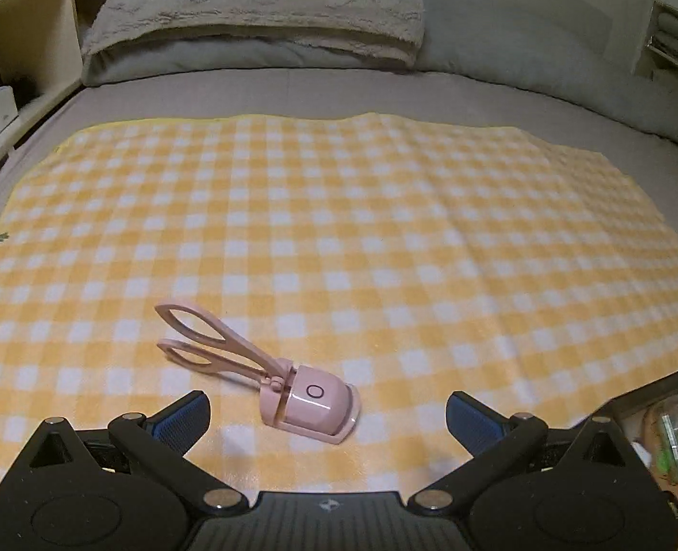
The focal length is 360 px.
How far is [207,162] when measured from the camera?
37.1cm

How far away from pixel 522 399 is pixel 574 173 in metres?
0.44

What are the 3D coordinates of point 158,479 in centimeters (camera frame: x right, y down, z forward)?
(-4.0, 4.4, 6.2)

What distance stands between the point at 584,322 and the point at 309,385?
0.25 m

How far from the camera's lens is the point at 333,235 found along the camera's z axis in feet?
1.02

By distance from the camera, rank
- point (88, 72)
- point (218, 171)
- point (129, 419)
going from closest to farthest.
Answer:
1. point (129, 419)
2. point (218, 171)
3. point (88, 72)

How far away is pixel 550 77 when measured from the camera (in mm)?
756

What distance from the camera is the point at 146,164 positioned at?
0.35m

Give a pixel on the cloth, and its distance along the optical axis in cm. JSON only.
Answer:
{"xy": [377, 229], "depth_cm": 32.3}

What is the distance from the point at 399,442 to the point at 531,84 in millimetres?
976

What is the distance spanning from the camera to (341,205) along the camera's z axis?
343 mm

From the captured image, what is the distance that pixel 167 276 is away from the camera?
0.26 m

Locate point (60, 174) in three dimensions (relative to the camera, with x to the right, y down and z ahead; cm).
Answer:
(-33.1, -13.2, 32.4)

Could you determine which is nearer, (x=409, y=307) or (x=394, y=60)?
(x=409, y=307)

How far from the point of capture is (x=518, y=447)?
0.07m

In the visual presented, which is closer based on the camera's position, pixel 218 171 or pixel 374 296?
pixel 374 296

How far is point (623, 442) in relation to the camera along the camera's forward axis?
0.211 feet

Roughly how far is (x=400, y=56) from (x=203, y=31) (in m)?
0.40

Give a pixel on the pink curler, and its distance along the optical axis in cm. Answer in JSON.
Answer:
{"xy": [310, 400], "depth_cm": 18.8}
